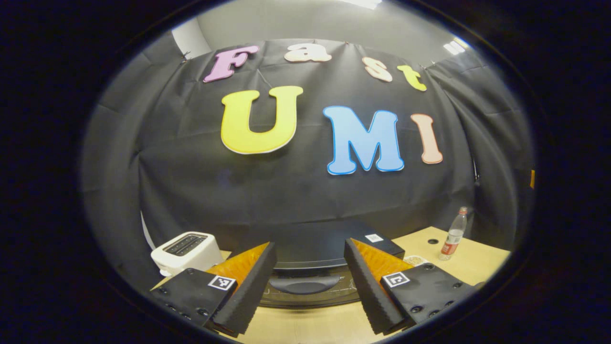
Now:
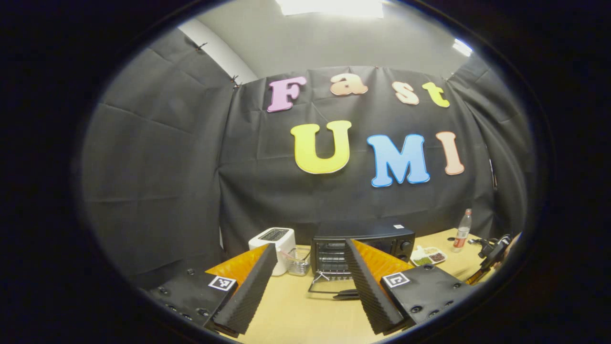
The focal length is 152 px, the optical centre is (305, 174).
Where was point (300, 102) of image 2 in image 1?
[245, 69]
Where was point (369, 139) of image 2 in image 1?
[326, 110]
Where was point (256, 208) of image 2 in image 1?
[178, 204]
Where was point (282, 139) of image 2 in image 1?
[211, 112]
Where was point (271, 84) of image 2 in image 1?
[218, 55]
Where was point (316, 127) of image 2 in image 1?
[255, 93]
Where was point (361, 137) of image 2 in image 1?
[315, 108]
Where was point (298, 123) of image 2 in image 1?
[234, 90]
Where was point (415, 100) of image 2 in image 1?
[388, 77]
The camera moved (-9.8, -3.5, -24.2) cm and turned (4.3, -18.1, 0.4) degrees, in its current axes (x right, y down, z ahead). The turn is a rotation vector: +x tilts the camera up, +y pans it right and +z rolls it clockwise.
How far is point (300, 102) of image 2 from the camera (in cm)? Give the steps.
In image 1: (245, 69)
Lens distortion: too large to triangulate
Depth by eye ≈ 96.6 cm
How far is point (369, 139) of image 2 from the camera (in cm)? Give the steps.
In image 1: (326, 110)
Lens distortion: too large to triangulate
Depth by eye ≈ 79.6 cm
